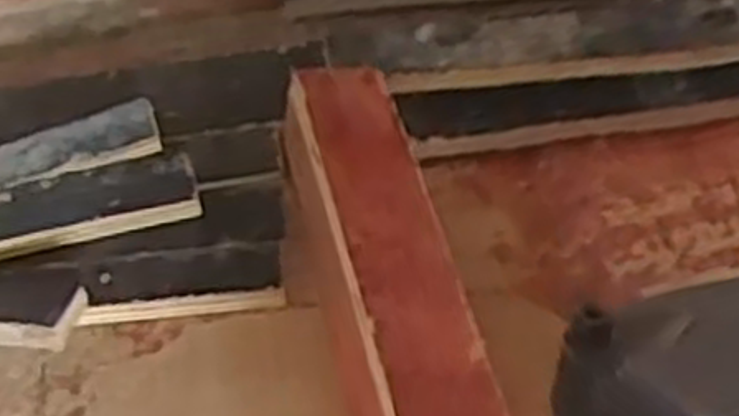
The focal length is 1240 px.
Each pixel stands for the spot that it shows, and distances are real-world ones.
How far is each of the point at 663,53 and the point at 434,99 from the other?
0.438 ft

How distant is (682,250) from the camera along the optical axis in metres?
0.659

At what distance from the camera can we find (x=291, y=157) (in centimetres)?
67.8

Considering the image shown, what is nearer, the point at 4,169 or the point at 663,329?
the point at 663,329

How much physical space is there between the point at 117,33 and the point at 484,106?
26.4 centimetres

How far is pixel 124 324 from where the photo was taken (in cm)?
62.3

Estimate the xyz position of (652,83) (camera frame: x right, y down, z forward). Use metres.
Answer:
(0.162, -0.071, 0.727)

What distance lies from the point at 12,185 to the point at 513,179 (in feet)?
0.913

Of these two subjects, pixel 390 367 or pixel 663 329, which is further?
pixel 390 367

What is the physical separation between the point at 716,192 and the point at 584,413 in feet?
1.554

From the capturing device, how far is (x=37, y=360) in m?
0.602

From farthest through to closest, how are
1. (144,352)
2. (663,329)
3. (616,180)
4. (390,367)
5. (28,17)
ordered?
(28,17), (616,180), (144,352), (390,367), (663,329)

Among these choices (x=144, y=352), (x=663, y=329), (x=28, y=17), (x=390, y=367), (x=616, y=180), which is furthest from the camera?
(x=28, y=17)

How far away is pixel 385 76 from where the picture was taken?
0.689m

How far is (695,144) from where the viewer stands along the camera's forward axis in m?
0.721

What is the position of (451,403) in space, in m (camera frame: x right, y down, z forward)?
(0.034, 0.082, 0.519)

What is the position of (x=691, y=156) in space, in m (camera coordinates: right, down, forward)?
(0.182, -0.029, 0.716)

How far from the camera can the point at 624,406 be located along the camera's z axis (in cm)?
23.1

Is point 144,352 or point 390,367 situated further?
point 144,352

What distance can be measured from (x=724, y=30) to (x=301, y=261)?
0.936 ft

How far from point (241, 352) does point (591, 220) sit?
0.671 feet

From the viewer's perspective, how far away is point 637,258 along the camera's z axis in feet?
2.155

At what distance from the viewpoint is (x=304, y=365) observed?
609mm
